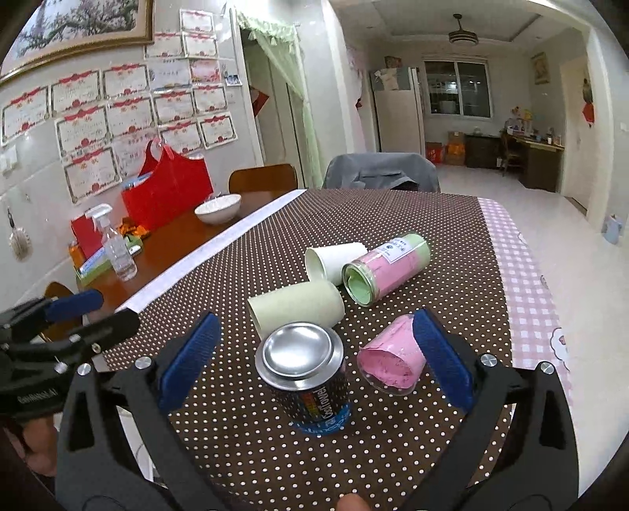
### Advising a photographer using on-camera flash on two matching objects: which risks being overexposed, the pink-and-green cup at column 383, row 267 or the dark printed metal cup at column 308, row 381?
the dark printed metal cup

### Using a heat-style depth colormap where near is light and far is dark, would the dark printed metal cup at column 308, row 381 or the pink cup at column 393, row 360 be the lighter patch? Answer the dark printed metal cup at column 308, row 381 or the pink cup at column 393, row 360.
the dark printed metal cup

### Would it be a mistake to say the pink-and-green cup at column 383, row 267 is farther from the camera than the pink cup at column 393, row 360?
no

